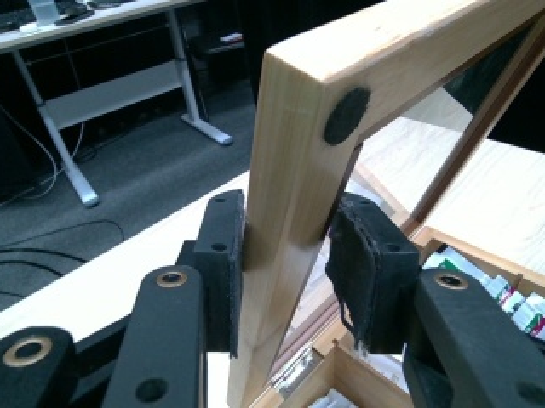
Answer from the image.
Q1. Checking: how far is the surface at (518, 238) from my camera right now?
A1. 0.42 m

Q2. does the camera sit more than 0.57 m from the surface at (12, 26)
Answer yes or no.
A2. yes

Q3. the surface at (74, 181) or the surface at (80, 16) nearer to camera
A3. the surface at (80, 16)

